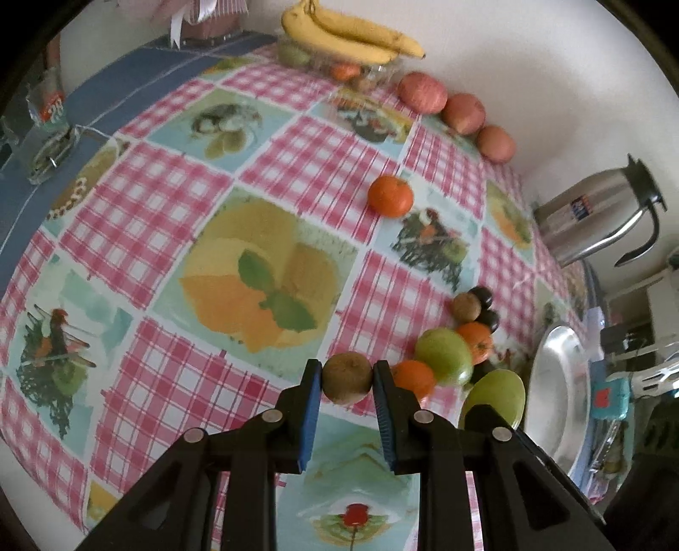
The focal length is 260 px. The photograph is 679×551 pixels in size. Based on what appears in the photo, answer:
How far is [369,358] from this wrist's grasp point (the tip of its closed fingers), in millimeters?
53

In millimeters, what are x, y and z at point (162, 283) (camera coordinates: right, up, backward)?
(-120, 10, -141)

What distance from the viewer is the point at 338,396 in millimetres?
113

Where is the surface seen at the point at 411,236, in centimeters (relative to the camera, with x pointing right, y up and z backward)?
(6.2, 5.6, -22.7)

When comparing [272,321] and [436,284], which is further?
[436,284]

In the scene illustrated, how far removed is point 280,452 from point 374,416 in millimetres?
116

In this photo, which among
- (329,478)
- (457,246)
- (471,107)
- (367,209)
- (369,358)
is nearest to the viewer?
(329,478)

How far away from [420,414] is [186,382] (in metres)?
0.132

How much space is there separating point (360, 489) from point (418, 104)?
462mm

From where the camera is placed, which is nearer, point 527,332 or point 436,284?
point 436,284

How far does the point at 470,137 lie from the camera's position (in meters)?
0.360

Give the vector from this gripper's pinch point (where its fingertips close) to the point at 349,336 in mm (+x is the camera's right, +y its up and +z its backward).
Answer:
(4, 8, -48)

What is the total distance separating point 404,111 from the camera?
12.02 inches

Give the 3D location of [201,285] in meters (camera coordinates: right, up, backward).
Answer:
(-0.093, 0.008, -0.152)

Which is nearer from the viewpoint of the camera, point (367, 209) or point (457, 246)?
point (367, 209)

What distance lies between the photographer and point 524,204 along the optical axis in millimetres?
356

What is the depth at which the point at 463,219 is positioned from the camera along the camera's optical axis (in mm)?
265

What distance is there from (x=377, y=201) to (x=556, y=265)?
0.381 m

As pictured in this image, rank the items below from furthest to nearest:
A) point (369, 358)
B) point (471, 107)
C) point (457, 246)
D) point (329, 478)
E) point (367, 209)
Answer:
point (471, 107) → point (457, 246) → point (367, 209) → point (369, 358) → point (329, 478)

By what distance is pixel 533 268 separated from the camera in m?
0.301

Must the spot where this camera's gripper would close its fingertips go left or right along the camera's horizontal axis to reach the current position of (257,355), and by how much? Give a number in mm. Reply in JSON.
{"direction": "left", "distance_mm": 54}

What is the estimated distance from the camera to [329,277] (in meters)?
0.186

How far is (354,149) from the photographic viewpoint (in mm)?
236

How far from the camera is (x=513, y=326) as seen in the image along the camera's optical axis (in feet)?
0.818

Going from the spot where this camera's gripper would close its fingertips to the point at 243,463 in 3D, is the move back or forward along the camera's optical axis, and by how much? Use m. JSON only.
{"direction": "back", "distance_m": 0.075}

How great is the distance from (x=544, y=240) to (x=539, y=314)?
0.559 ft

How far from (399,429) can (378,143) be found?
280 mm
